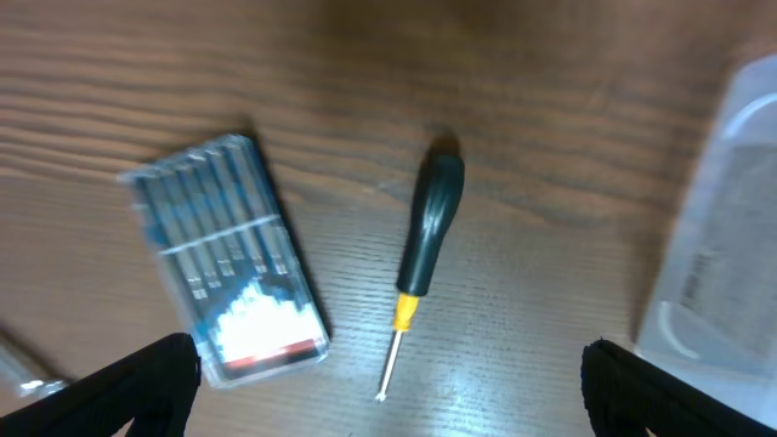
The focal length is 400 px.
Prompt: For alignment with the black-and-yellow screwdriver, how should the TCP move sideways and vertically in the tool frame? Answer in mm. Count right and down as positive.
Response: [26, -4]

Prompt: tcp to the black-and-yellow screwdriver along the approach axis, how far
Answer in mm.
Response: 117

